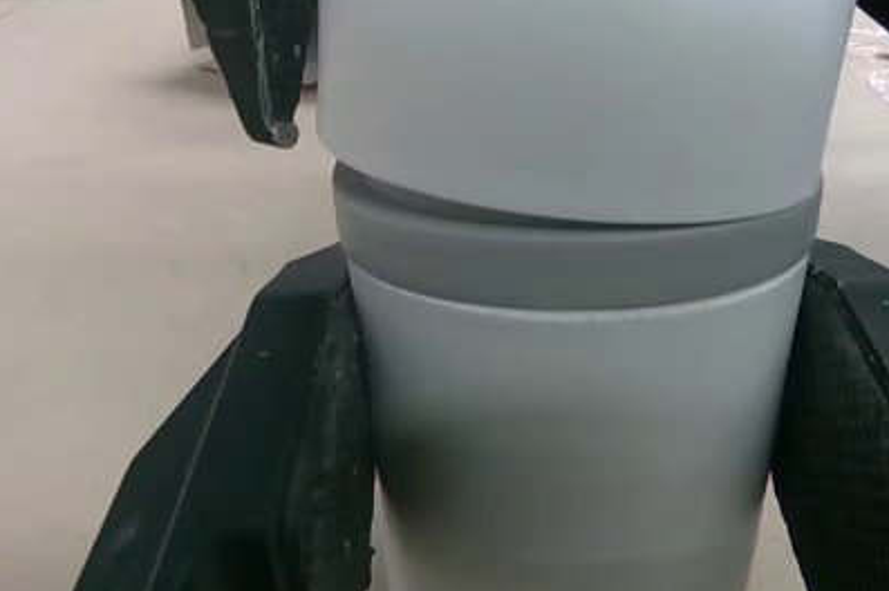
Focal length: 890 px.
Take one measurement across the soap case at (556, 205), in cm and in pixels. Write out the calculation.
True size ≈ 4.0 cm
Edges: (334, 205), (818, 205)
Size in the image = 818 - 334 = 484 px
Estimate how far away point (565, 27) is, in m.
0.062
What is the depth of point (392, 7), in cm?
6.6
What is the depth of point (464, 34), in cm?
6.3
